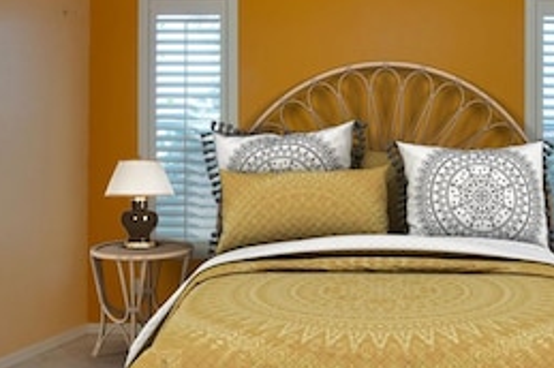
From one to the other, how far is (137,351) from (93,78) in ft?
7.82

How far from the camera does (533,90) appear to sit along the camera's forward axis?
3622 millimetres

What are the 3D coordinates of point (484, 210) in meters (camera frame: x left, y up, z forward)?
(-0.94, -0.12, 2.77)

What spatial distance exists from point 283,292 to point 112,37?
2.57 m

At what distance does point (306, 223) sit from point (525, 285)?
1.07 m

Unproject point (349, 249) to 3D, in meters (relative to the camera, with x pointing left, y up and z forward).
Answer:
(-0.28, -0.24, 2.36)

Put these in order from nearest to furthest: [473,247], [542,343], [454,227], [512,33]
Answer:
[542,343] → [473,247] → [454,227] → [512,33]

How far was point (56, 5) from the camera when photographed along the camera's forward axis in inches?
150

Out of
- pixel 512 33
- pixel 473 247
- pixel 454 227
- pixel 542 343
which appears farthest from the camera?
pixel 512 33

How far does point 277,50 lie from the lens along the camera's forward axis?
12.8 ft

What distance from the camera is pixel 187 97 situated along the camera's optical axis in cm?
400

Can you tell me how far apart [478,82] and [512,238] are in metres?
1.30

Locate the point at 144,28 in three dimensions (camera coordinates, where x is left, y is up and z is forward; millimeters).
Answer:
(750, 918, 4070)

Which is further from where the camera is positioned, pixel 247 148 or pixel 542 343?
pixel 247 148

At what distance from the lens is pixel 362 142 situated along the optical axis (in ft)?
11.3

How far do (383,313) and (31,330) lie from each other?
238 cm

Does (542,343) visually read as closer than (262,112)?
Yes

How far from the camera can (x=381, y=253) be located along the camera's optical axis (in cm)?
234

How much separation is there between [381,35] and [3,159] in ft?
6.93

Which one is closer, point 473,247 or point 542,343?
point 542,343

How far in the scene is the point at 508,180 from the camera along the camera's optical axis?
110 inches

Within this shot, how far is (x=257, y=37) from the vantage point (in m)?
3.93

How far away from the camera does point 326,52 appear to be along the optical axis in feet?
12.7
